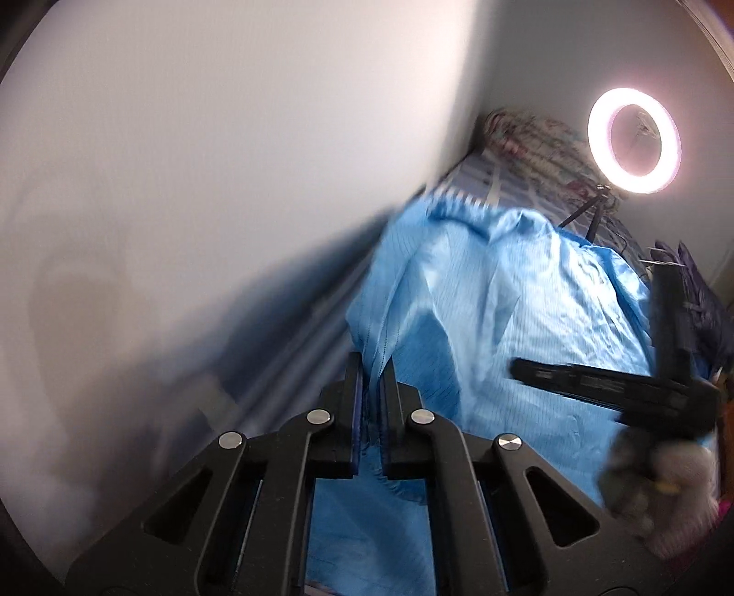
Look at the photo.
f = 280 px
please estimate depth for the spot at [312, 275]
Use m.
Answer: 0.311 m.
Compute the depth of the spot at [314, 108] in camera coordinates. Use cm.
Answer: That's 19.1 cm.
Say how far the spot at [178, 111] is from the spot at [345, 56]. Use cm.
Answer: About 15.9 cm, straight-line.
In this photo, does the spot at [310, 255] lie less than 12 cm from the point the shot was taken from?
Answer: No
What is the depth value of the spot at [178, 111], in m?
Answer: Somewhere near 0.099 m.
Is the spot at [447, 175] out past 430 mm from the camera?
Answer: Yes
